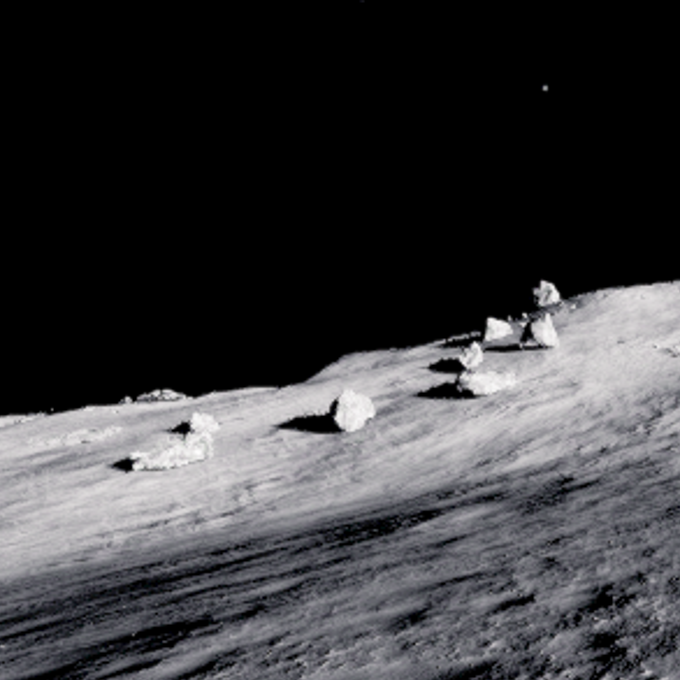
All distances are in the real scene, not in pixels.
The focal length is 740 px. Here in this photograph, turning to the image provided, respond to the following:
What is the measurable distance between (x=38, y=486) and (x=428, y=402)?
19765mm

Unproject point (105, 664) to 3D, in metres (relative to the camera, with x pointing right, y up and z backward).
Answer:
(-2.48, -3.64, -9.16)

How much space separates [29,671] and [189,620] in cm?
198

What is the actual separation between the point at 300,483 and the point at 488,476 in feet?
32.1

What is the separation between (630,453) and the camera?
78.1 feet

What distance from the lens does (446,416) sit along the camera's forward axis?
39387mm

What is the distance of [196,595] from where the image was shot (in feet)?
43.4

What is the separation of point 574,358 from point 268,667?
142ft

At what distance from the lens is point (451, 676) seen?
6.05 metres

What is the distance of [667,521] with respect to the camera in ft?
37.3

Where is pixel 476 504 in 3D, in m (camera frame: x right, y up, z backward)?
(3.66, -4.32, -19.09)

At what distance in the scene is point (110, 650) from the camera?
32.4 ft

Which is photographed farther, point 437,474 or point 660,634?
point 437,474

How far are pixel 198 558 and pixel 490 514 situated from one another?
7.23 meters

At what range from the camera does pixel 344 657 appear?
7.32 metres

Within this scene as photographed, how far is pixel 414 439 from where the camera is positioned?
36210mm

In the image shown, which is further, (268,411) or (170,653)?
(268,411)

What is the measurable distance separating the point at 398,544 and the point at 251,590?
11.1ft

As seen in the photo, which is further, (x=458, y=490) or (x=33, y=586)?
(x=458, y=490)

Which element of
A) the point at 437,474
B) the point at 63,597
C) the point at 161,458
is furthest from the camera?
the point at 161,458

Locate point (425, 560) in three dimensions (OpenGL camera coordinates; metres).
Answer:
(1.48, -3.61, -12.17)

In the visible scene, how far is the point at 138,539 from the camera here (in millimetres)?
29317

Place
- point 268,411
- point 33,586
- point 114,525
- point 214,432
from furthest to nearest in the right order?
point 268,411 > point 214,432 > point 114,525 > point 33,586
